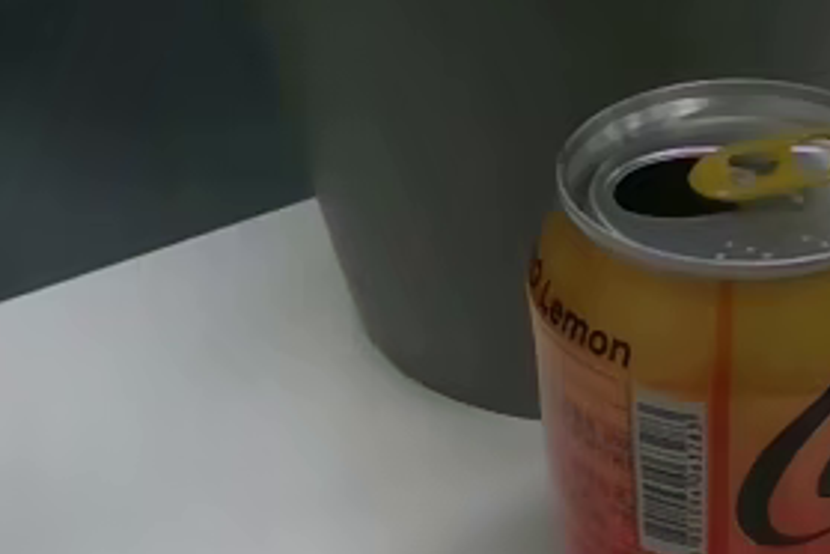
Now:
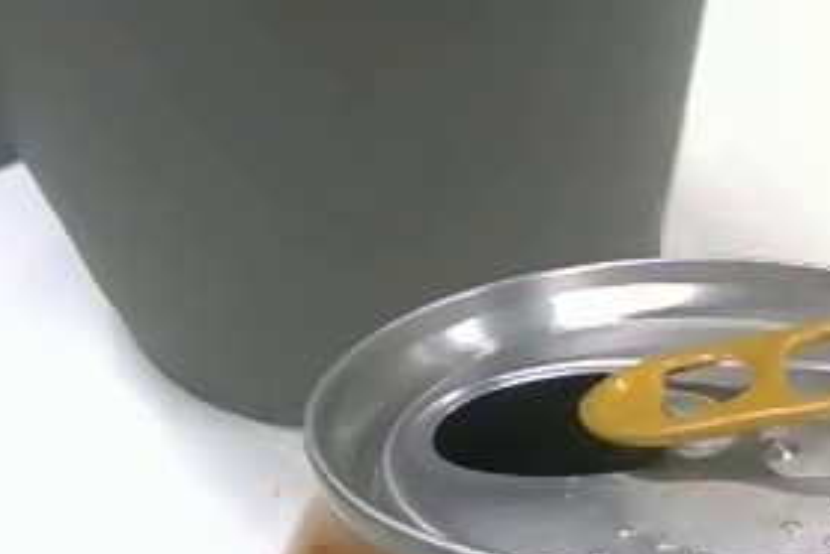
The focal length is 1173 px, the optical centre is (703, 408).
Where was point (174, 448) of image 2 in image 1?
[404, 419]
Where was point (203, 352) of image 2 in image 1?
[441, 324]
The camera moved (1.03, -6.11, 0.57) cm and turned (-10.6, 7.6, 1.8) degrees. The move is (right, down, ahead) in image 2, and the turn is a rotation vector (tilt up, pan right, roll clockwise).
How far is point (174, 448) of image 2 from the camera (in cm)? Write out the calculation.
Same point in image 1: (404, 419)
Lens distortion: small
Corrected for the turn = (404, 419) rotated by (10.6, -7.6, -1.8) degrees = (222, 208)
Parallax in y = 208 - 448 = -240 px
Pixels from centre = 208 - 408 = -200 px
Depth = (focal length × move down - pixels from centre × move ahead) / parallax = (1173 × (-6.11) - (-200) × 0.57) / (-240) = (-7167.03 - (-114)) / (-240) = -7053.03 / (-240) = 29.4 cm
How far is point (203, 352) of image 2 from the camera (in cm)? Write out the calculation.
Same point in image 1: (441, 324)
Lens distortion: small
Corrected for the turn = (441, 324) rotated by (10.6, -7.6, -1.8) degrees = (254, 104)
Parallax in y = 104 - 352 = -248 px
Pixels from centre = 104 - 408 = -304 px
Depth = (focal length × move down - pixels from centre × move ahead) / parallax = (1173 × (-6.11) - (-304) × 0.57) / (-248) = (-7167.03 - (-173.28)) / (-248) = -6993.75 / (-248) = 28.2 cm
